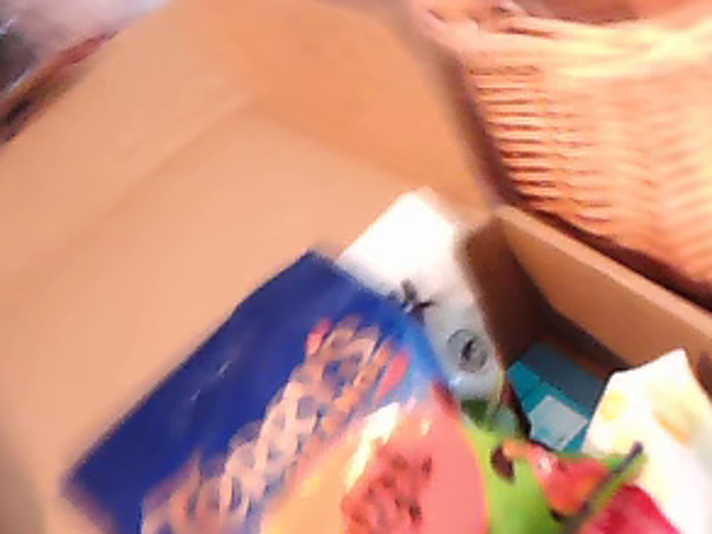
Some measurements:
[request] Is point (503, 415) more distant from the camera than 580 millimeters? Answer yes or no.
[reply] no
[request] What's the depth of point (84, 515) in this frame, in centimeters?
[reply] It's roughly 36.7 centimeters from the lens.
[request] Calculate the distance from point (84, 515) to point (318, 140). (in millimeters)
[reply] Best guess: 186 millimeters.
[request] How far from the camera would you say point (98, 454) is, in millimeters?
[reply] It's roughly 351 millimeters from the lens.
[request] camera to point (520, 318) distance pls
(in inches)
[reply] Somewhere near 15.9 inches.
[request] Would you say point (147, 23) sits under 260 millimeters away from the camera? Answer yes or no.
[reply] no
